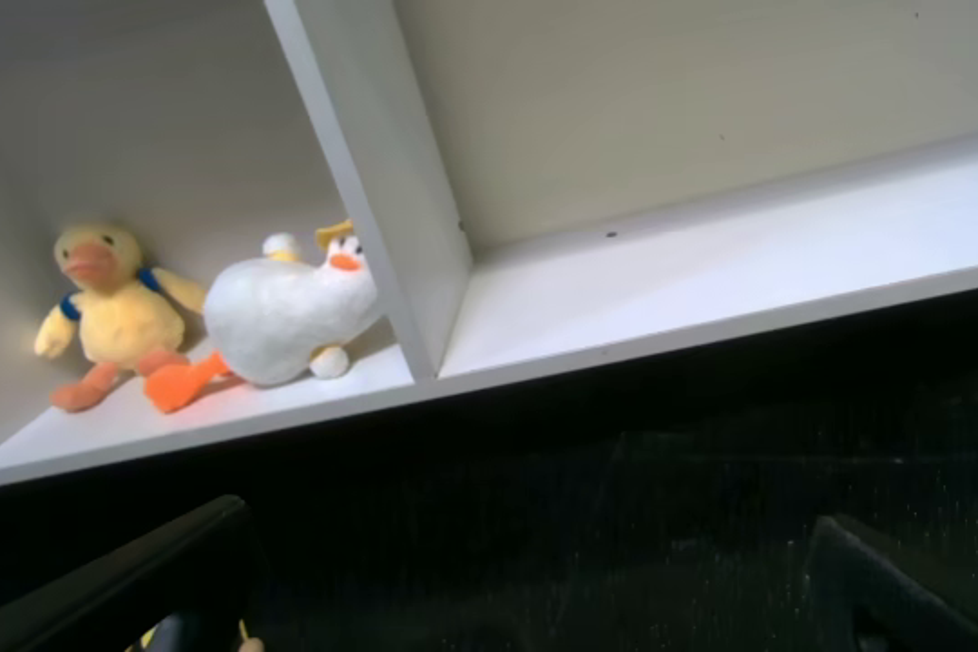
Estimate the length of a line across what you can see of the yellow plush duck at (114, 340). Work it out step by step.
Physical span ≈ 11.3 cm
Endpoints: (103, 397), (135, 241)
Apparent span = √((135 - 103)² + (397 - 241)²) = 159 px
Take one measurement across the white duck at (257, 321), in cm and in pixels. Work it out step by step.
Physical span ≈ 7.4 cm
Endpoints: (245, 261), (270, 384)
Apparent span = √((270 - 245)² + (384 - 261)²) = 126 px
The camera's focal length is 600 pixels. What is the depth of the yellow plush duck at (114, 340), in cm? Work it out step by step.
Distance = focal length · physical span / apparent span = 600 · 11.3 / 159 = 42.6 cm
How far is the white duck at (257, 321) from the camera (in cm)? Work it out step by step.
Distance = focal length · physical span / apparent span = 600 · 7.4 / 126 = 35.2 cm
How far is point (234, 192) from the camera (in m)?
0.426
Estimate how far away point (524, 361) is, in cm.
31.6
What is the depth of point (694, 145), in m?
0.449
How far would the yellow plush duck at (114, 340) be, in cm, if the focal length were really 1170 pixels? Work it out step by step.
Distance = focal length · physical span / apparent span = 1170 · 11.3 / 159 = 83.2 cm
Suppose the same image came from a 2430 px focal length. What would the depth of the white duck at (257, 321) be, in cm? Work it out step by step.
Distance = focal length · physical span / apparent span = 2430 · 7.4 / 126 = 142.7 cm
